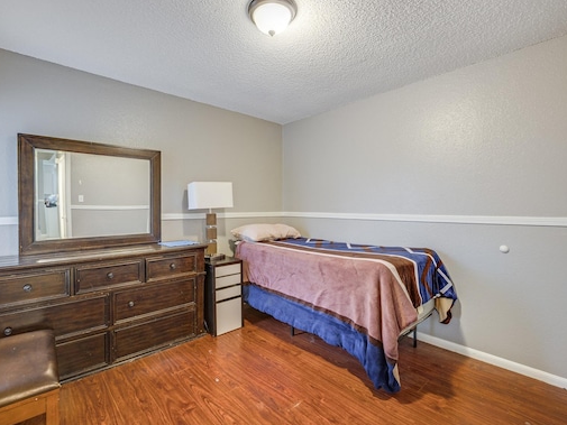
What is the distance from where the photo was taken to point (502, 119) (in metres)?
2.18

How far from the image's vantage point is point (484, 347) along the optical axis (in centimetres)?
227

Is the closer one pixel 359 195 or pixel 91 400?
pixel 91 400

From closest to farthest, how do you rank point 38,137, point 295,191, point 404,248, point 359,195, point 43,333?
point 43,333 < point 38,137 < point 404,248 < point 359,195 < point 295,191

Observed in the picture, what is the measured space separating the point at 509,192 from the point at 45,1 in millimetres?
3195

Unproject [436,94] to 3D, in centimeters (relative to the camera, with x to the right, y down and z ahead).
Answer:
(130, -101, 251)

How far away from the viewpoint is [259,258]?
2.77 meters

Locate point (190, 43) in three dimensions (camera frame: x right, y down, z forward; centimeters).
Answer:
(-65, -117, 197)

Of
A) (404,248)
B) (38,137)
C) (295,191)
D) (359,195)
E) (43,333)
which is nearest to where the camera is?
(43,333)

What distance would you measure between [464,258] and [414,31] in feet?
5.69

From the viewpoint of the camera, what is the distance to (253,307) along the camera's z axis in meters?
3.06

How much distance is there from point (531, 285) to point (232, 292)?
2361mm

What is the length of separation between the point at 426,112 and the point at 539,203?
111 cm

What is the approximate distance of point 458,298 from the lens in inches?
94.4

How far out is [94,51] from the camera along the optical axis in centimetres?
204

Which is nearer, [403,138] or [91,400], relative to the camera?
[91,400]

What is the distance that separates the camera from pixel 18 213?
2.02 meters

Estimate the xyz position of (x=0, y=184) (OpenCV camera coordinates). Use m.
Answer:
(-2.03, -0.20, 2.00)

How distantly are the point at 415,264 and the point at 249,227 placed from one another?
5.73 feet

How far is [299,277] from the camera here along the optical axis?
7.78ft

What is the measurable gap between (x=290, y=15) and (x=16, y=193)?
89.6 inches

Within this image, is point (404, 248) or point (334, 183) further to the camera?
point (334, 183)

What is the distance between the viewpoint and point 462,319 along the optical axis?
2375 mm
